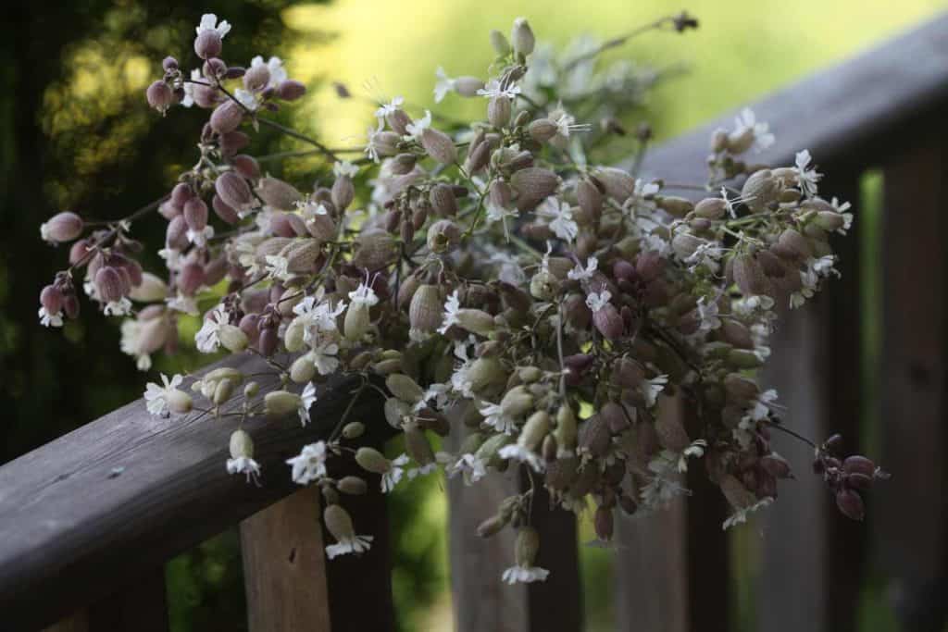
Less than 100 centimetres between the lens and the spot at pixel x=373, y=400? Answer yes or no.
yes
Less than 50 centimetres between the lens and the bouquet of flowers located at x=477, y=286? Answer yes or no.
no
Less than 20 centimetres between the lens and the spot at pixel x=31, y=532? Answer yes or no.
no
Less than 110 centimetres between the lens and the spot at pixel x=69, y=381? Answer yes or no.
yes
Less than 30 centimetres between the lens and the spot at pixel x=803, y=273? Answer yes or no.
no
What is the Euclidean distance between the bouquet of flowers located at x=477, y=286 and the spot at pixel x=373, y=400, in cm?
6.5 centimetres
